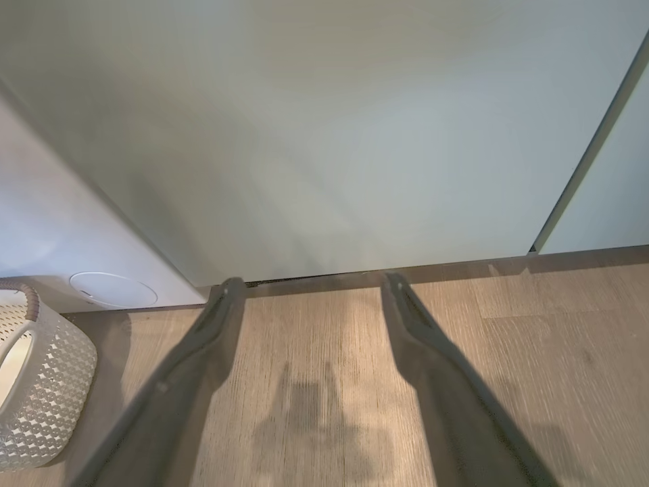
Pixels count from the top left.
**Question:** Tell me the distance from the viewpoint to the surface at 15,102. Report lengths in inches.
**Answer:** Looks like 7.9 in.

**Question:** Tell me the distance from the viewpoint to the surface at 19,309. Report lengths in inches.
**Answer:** Looks like 17.3 in.

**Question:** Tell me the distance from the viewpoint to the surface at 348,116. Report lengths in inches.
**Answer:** Looks like 8.7 in.

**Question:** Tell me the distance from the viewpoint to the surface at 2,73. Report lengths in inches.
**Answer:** Looks like 7.3 in.

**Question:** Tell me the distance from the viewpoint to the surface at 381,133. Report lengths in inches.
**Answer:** Looks like 9.2 in.

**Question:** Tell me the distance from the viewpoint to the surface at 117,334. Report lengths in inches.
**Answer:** Looks like 19.1 in.

